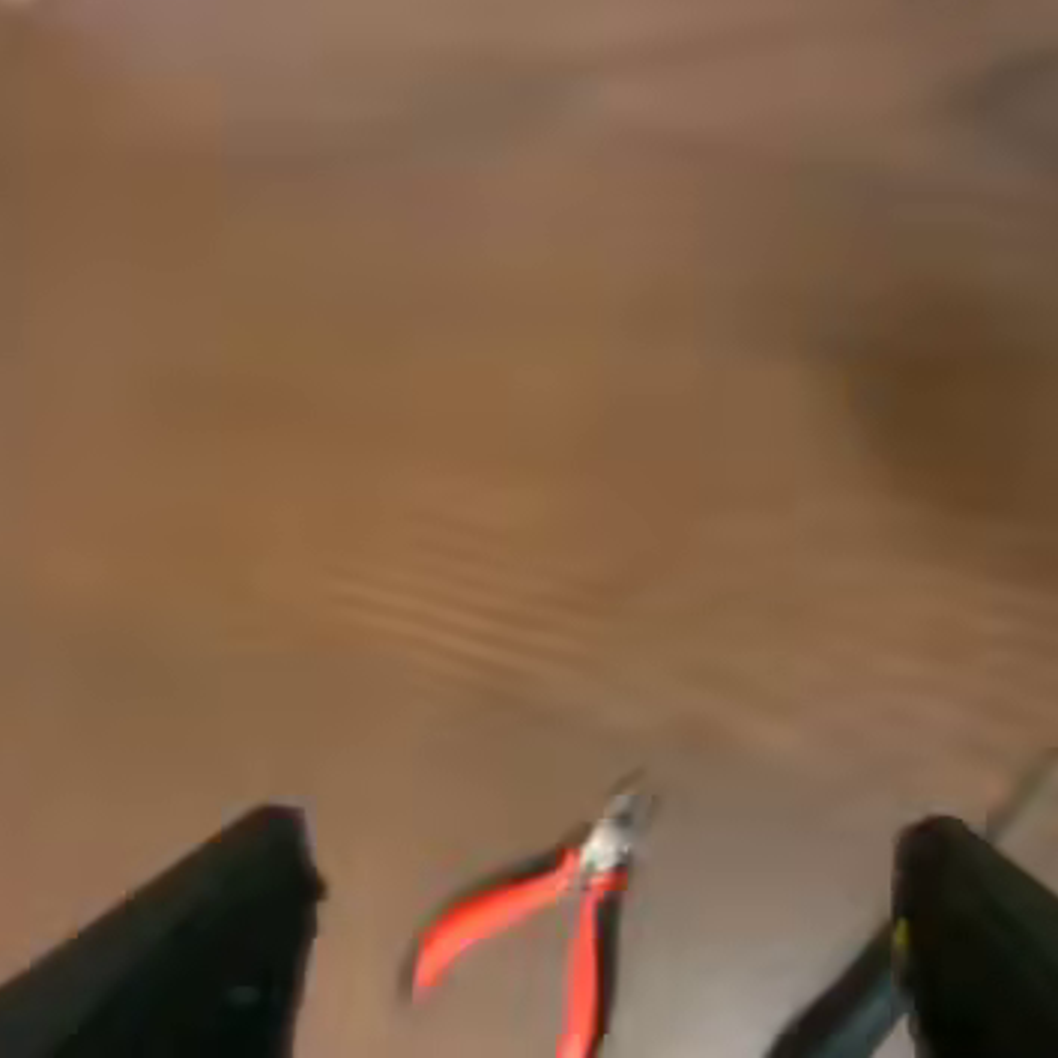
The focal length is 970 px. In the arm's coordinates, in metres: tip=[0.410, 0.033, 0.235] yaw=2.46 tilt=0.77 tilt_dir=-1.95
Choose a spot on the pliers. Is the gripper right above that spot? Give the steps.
Pliers: pixel (581, 868)
Going straight down, the gripper lands at: (810, 817)
Gap right in the image: about -0.077 m
Gap up in the image: about -0.018 m
Image right, in the arm's axes = (cos(yaw), sin(yaw)) = (cos(2.46), sin(2.46)) = (-0.777, 0.630)
Image up, in the arm's axes = (-sin(yaw), cos(yaw)) = (-0.630, -0.777)
Move = gap right * image right + gap up * image up = -0.077 * (-0.777, 0.630) + (-0.018) * (-0.630, -0.777) = (0.071, -0.035) m
Target = tip + move = (0.410, 0.033) + (0.071, -0.035) = (0.481, -0.002) m
Length of the move = sqrt(0.071^2 + (-0.035)^2) = 0.079 m
Lined up (within 0.02 m)? 0.079 >= 0.02, so no
